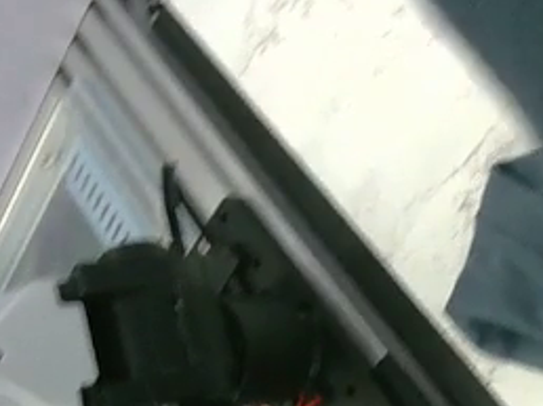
Tell me the distance from the camera to point (62, 282).
1. 69.9 cm
2. 35.9 cm
3. 265.2 cm
4. 136.2 cm
Answer: 2. 35.9 cm
Measure the straight-line distance from point (91, 333) to point (459, 381).
1. 37.3 cm
2. 17.9 cm
Answer: 2. 17.9 cm
How far away from the viewer does point (489, 154) sit?
1. 74.8 cm
2. 139.8 cm
3. 21.4 cm
4. 40.0 cm
Answer: 4. 40.0 cm
